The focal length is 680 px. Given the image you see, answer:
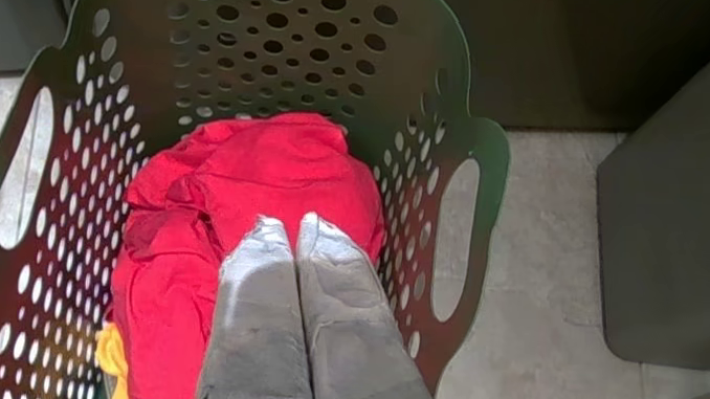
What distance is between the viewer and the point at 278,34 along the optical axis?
56.0 cm

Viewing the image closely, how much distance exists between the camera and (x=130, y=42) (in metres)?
0.531

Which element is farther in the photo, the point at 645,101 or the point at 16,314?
the point at 645,101

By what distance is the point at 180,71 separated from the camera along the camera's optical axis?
0.596m

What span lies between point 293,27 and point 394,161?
5.58 inches

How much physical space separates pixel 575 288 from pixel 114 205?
1.648ft

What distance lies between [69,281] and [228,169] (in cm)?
16.8

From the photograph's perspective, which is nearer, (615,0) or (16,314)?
(16,314)

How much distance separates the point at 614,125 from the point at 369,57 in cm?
37.6

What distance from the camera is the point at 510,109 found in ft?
2.565

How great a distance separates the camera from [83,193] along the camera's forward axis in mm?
505

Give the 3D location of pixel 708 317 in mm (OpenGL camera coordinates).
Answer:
(287, -100, -609)

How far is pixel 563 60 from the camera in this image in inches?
27.44

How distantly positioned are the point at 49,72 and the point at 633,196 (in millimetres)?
581

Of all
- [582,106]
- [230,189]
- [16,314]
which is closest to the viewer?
[16,314]

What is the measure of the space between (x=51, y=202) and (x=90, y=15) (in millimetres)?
137

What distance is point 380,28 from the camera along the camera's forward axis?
544 millimetres

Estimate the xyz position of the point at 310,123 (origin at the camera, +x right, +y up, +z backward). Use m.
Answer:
(-0.043, 0.067, -0.606)

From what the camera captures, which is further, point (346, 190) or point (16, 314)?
point (346, 190)

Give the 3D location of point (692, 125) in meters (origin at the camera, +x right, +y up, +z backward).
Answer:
(0.289, 0.062, -0.659)

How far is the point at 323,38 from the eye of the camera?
563mm

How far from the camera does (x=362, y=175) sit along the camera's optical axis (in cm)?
59.3

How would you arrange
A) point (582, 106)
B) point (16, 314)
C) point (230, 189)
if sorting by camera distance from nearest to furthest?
1. point (16, 314)
2. point (230, 189)
3. point (582, 106)
